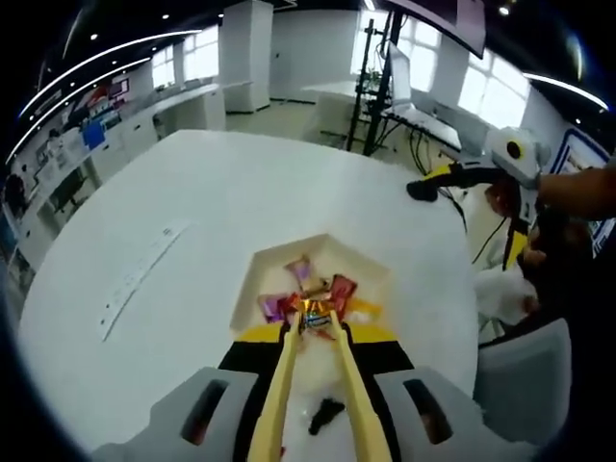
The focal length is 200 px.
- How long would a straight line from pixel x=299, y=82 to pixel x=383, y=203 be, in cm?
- Approx. 453.7 cm.
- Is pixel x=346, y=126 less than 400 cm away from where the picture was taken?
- Yes.
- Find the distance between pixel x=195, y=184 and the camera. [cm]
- Approx. 43.7 cm.
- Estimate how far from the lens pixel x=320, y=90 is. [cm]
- Approx. 160.6 cm.
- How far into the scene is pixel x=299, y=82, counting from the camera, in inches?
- Approx. 139.6 in.
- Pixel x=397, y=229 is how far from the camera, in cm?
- Approx. 38.1 cm.
